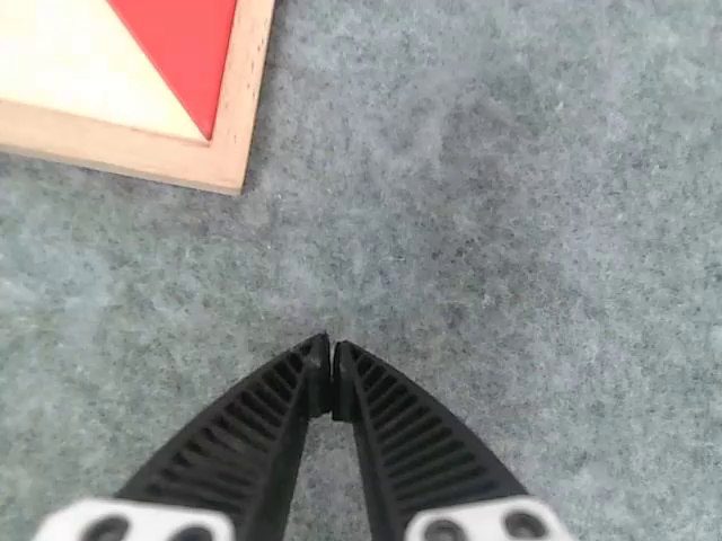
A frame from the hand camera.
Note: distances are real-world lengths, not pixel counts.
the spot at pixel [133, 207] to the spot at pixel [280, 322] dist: 0.047 m
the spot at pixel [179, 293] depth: 0.131 m
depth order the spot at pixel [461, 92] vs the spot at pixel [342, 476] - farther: the spot at pixel [461, 92]
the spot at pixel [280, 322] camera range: 0.137 m
